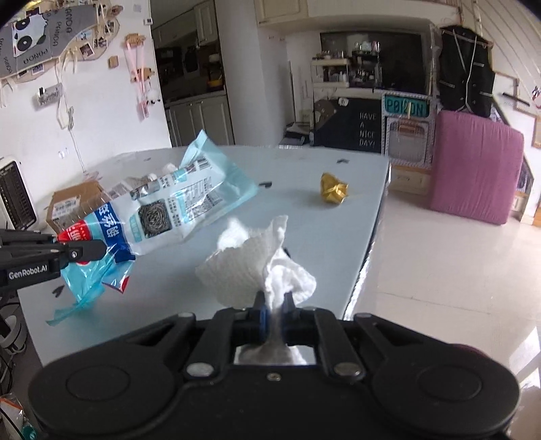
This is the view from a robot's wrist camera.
Query: How much distance lies between the point at (375, 45) and the gold foil wrapper at (333, 192), point to point? In cm, please. Round it. Don't use digits.
Result: one hundred eighty-nine centimetres
Query: Checking: how far is the gold foil wrapper at (333, 192) from my camera right now? In cm, please. Round it. Don't use digits.
Result: thirty-six centimetres
Query: camera to the point at (392, 169) longer than camera to the point at (237, 124)? (Y/N)
Result: N
Query: quick check: the point at (114, 50) or the point at (375, 45) closer to cam?
Result: the point at (114, 50)
Query: Could you work out the distance between the point at (135, 117) and the point at (150, 45)? In cm, please. Round it. Don't use digits.
Result: forty-five centimetres
Query: Estimate how far from the lens the point at (150, 45) is. In cm, please. Round it. Don't use digits.
Result: ninety-nine centimetres
